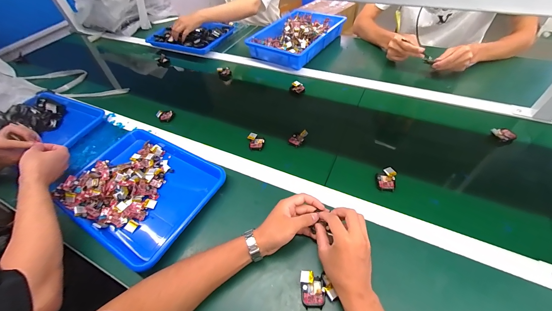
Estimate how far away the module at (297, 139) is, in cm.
62.7
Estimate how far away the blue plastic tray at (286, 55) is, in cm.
95.3
